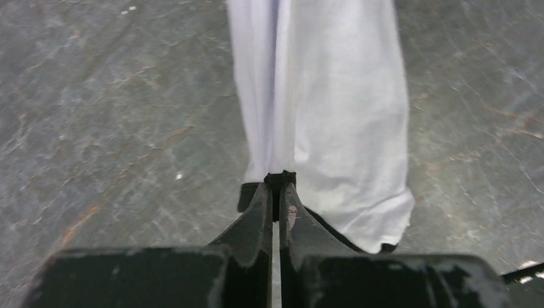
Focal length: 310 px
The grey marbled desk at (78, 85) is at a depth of 25.3 cm.
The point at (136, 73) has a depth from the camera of 24.3 cm.
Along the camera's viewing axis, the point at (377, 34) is 20.8 cm out.
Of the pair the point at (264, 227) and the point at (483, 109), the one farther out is the point at (483, 109).
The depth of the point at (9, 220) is 28.5 cm.
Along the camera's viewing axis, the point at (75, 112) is 25.7 cm out.
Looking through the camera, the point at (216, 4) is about 22.5 cm away.
